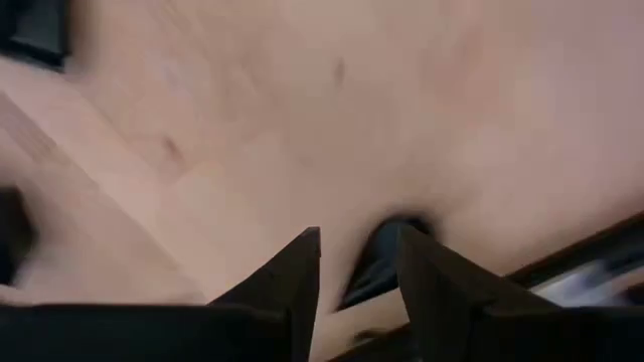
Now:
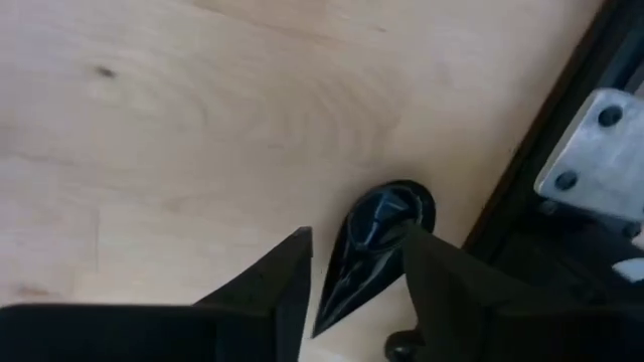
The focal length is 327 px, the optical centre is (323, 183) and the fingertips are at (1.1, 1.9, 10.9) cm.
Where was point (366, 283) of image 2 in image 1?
[376, 283]
